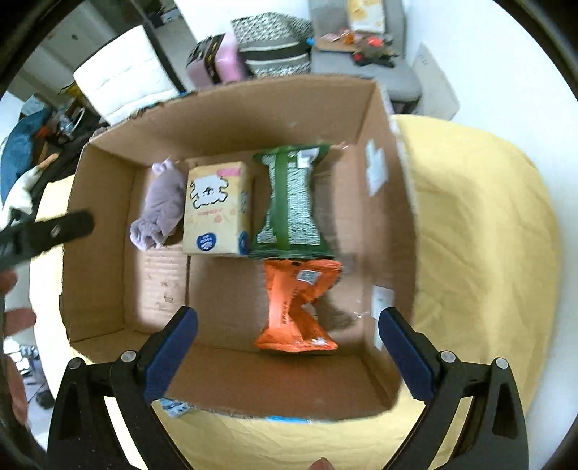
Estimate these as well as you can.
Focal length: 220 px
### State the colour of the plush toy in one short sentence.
The plush toy is grey.

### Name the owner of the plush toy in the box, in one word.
Unknown

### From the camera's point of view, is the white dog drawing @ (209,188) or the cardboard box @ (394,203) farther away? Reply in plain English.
The white dog drawing, I'd say.

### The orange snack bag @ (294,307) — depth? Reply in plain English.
Depth: 16.9 cm.

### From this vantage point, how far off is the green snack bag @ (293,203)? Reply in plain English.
17.4 cm, roughly.

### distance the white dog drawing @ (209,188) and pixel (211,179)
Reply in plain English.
roughly 0.9 cm

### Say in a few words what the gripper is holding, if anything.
Nothing, it's empty

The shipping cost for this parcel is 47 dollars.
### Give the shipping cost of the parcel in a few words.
47 dollars

